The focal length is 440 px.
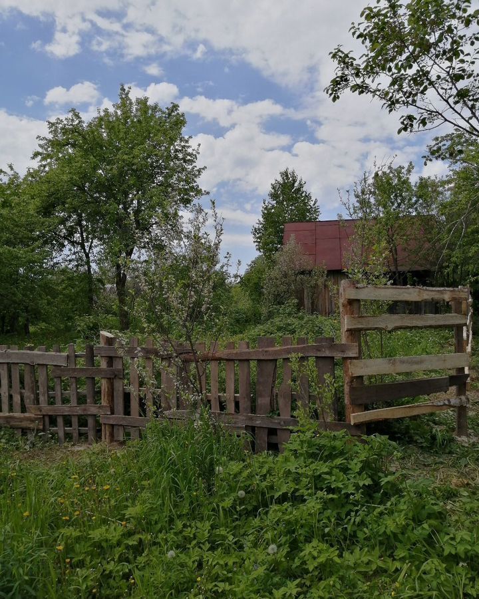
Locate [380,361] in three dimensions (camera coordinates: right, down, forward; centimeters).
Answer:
(138, 61, 427)

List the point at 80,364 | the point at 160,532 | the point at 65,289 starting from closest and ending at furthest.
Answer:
1. the point at 160,532
2. the point at 80,364
3. the point at 65,289

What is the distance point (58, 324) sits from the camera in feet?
48.4

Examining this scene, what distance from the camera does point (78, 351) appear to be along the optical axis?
259 inches

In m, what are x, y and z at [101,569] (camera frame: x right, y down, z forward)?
(-0.85, 1.66, 2.69)

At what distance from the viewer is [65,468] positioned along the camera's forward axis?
4.32 m

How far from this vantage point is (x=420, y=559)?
99.3 inches

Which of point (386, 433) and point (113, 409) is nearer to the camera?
point (386, 433)

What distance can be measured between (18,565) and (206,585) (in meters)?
1.13

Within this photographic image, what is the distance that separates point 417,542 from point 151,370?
3332mm

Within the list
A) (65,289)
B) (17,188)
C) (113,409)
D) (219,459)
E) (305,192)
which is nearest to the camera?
(219,459)

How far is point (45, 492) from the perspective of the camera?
3.64 metres

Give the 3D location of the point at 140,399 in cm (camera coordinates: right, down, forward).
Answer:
(-128, 129, 565)

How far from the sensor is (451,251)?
14602 millimetres

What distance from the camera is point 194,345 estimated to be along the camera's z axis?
489 cm

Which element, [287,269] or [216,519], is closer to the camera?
[216,519]

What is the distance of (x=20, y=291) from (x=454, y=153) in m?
10.7

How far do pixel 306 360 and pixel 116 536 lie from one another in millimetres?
2331

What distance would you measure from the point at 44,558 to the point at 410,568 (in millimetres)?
2223

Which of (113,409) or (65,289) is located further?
(65,289)

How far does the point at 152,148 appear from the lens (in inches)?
738

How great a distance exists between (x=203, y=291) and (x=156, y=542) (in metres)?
2.22

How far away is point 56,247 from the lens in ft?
63.1
